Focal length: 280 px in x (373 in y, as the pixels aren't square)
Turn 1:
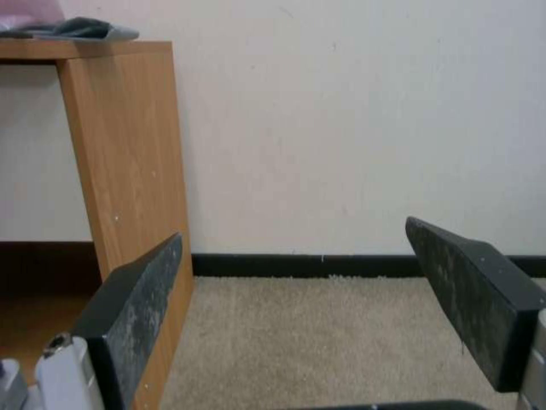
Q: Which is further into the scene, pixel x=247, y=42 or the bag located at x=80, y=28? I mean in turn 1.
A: Pixel x=247, y=42
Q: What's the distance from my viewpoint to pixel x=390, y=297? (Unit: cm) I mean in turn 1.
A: 71.7 centimeters
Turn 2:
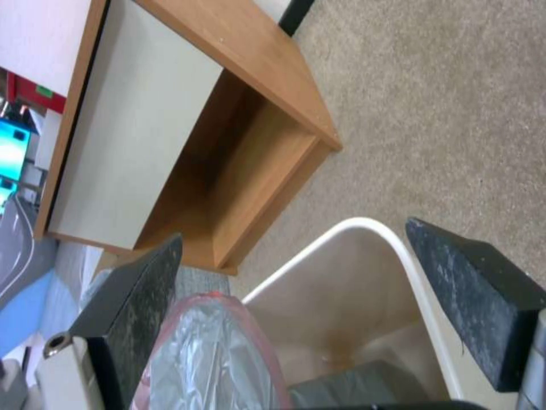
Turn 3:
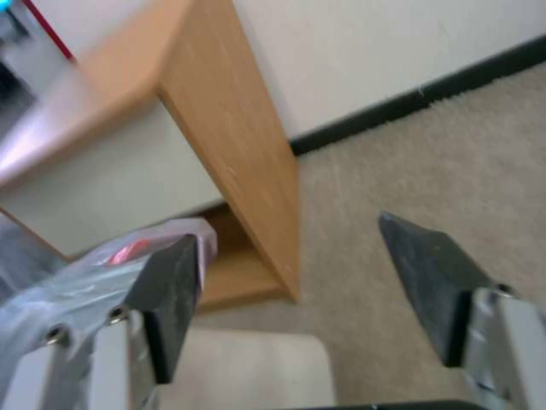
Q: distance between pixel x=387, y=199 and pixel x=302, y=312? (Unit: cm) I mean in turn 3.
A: 27.3 centimeters
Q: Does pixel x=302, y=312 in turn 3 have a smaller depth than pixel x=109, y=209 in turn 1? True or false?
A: False
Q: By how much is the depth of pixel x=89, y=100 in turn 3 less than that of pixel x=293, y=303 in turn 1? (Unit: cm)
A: 30.0 centimeters
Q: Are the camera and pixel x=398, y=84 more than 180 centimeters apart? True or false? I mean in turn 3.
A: False
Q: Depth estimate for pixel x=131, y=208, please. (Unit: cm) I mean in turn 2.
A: 52.4 centimeters
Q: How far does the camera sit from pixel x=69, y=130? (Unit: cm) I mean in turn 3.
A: 36.2 centimeters
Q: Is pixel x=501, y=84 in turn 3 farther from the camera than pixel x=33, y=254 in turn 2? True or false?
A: False
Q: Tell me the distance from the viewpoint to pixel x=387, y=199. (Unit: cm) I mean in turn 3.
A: 63.4 centimeters
